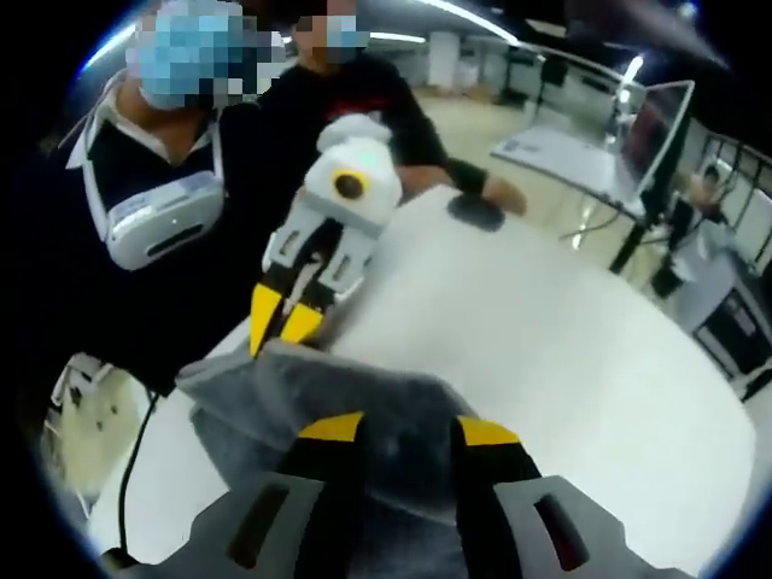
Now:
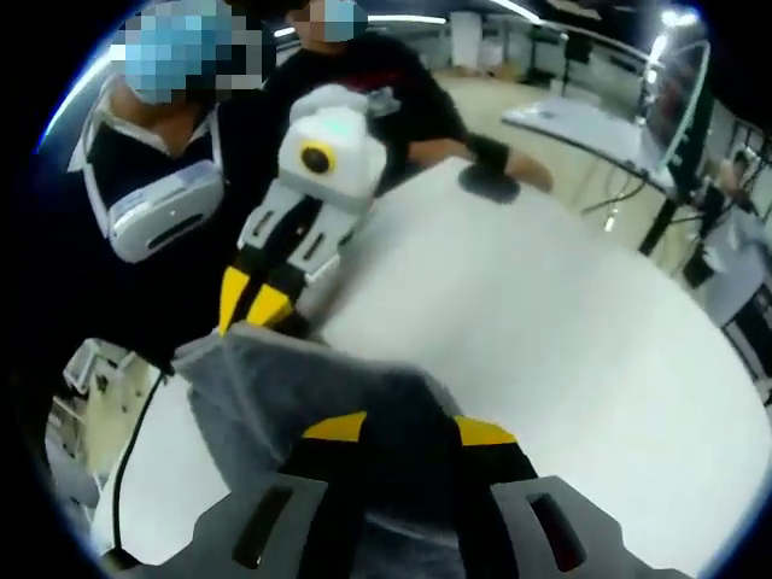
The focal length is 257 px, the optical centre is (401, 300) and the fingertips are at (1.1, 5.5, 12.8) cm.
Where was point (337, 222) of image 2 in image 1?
[360, 245]
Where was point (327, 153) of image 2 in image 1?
[361, 181]
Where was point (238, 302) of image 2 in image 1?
[270, 319]
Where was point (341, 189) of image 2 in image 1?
[368, 215]
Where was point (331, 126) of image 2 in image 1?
[360, 155]
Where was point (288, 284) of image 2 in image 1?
[319, 302]
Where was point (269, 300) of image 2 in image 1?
[304, 319]
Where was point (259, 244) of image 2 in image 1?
[288, 263]
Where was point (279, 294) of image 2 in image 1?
[313, 313]
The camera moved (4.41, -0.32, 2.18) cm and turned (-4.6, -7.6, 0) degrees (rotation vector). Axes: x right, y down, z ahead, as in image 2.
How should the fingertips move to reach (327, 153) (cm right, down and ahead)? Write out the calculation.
In image 1: (361, 181)
Lens distortion: too large to triangulate
Depth by eye ≈ 14.0 cm
Right of the camera ≈ -4.7 cm
Down from the camera ≈ -9.4 cm
Offset = (right, down, depth) − fingertips = (-4.7, -9.4, 14.0) − (1.1, 5.5, 12.8) = (-5.8, -14.9, 1.2) cm
Is that point where the fingertips would close? no
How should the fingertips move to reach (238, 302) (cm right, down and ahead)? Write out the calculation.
In image 1: (270, 319)
Lens distortion: too large to triangulate
Depth by eye ≈ 15.5 cm
Right of the camera ≈ -11.6 cm
Down from the camera ≈ 0.1 cm
Offset = (right, down, depth) − fingertips = (-11.6, 0.1, 15.5) − (1.1, 5.5, 12.8) = (-12.7, -5.4, 2.7) cm
Is that point where the fingertips would close? no
